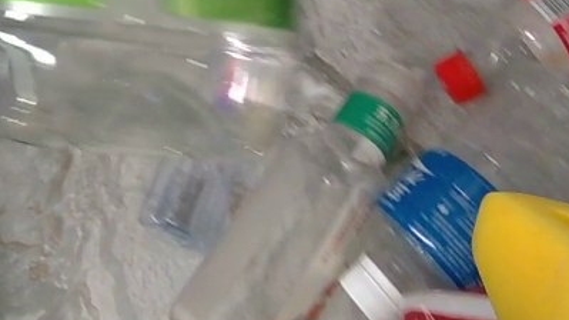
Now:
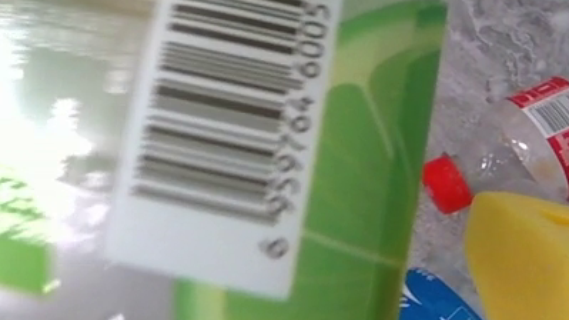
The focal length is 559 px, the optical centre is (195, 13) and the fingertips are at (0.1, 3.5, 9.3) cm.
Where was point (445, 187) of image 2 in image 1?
[458, 80]
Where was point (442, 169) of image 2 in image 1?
[456, 64]
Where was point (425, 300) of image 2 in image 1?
[439, 172]
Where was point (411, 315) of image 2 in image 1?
[426, 185]
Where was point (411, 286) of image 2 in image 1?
[426, 163]
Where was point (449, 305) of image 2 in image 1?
[461, 173]
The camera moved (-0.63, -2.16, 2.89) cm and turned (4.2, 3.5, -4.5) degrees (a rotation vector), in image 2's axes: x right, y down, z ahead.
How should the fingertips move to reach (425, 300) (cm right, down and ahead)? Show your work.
Match in image 1: (439, 172)
Lens distortion: small
Corrected for the turn = (439, 172) rotated by (-4.2, -3.5, 4.5) degrees = (390, 230)
Disparity in y = 230 - 300 = -70 px
Pixels from centre = 230 - 13 = 217 px
Depth = (focal length × move down - pixels from centre × move ahead) / disparity = (559 × (-2.16) - 217 × 2.89) / (-70) = (-1207.44 - 627.13) / (-70) = -1834.57 / (-70) = 26.2 cm
Right of the camera ≈ 11.0 cm
Down from the camera ≈ 13.6 cm
From the fingertips = (right, down, depth) - fingertips = (11.0, 13.6, 26.2) - (0.1, 3.5, 9.3) = (10.9, 10.1, 16.9) cm
Between the fingers? no
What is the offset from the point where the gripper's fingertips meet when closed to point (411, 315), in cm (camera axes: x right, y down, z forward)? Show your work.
Match in image 1: (426, 185)
Lens distortion: small
Corrected for the turn = (426, 185) rotated by (-4.2, -3.5, 4.5) degrees = (377, 243)
Disparity in y = 243 - 315 = -72 px
Pixels from centre = 243 - 13 = 230 px
Depth = (focal length × move down - pixels from centre × move ahead) / disparity = (559 × (-2.16) - 230 × 2.89) / (-72) = (-1207.44 - 664.7) / (-72) = -1872.14 / (-72) = 26.0 cm
Right of the camera ≈ 10.2 cm
Down from the camera ≈ 14.1 cm
From the fingertips = (right, down, depth) - fingertips = (10.2, 14.1, 26.0) - (0.1, 3.5, 9.3) = (10.1, 10.6, 16.7) cm
Between the fingers? no
